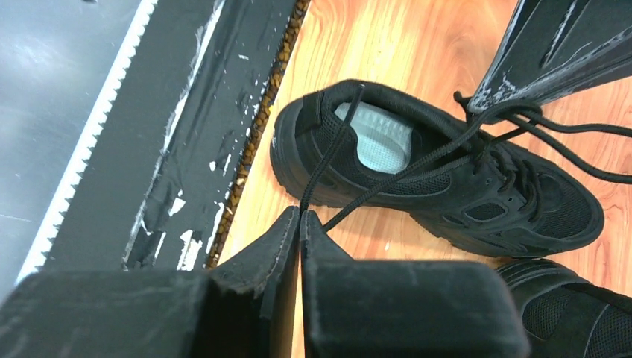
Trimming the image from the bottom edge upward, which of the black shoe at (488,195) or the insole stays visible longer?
The insole

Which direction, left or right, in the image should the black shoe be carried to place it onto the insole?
Left

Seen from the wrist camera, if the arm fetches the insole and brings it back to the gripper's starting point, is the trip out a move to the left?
No

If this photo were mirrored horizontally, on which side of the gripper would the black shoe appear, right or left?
Left

